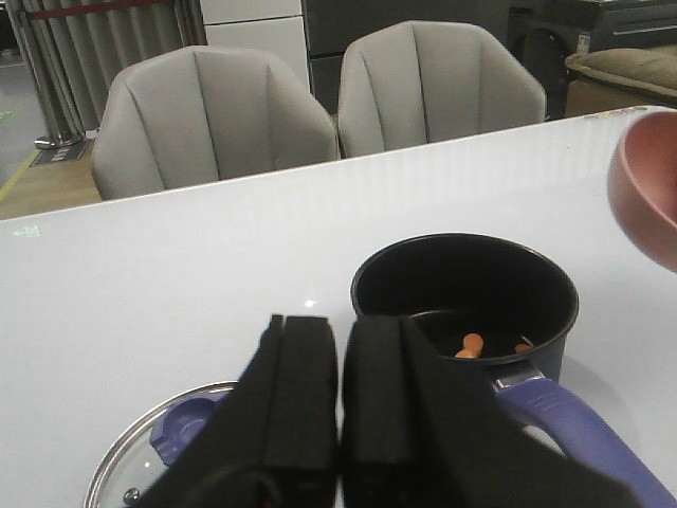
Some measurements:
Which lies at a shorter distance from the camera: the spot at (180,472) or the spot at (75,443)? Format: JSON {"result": "spot at (180,472)"}
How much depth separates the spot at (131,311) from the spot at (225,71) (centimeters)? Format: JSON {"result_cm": 54.8}
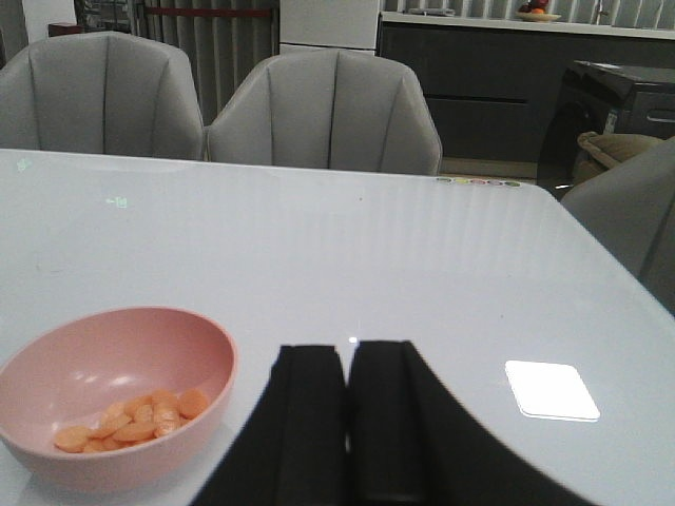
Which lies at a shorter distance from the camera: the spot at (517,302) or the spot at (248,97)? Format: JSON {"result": "spot at (517,302)"}
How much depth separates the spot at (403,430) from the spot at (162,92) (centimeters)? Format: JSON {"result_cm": 102.4}
